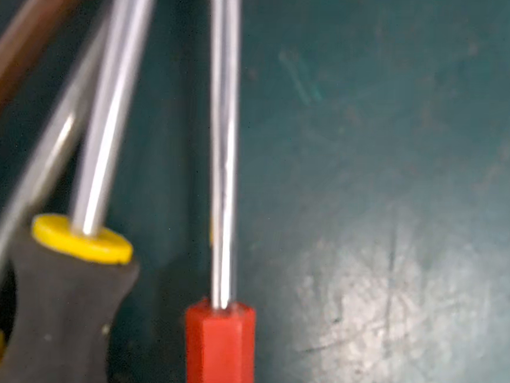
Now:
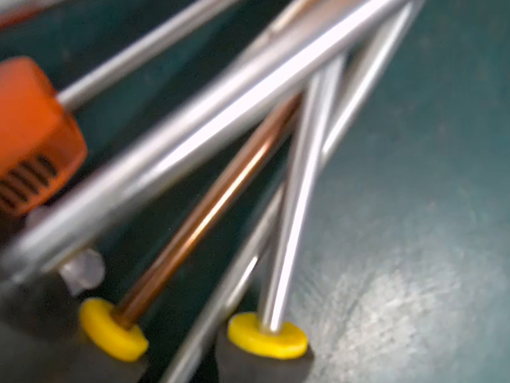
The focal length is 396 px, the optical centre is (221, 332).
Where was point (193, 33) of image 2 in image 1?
out of view
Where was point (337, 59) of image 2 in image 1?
out of view
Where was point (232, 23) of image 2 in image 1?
out of view
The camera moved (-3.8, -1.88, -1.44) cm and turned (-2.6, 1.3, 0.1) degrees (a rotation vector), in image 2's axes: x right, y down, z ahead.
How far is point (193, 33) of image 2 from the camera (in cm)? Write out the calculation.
In image 1: out of view, so can't triangulate
Estimated depth: about 6.5 cm
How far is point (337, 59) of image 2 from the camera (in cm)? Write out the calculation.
In image 1: out of view, so can't triangulate
Estimated depth: about 5.7 cm
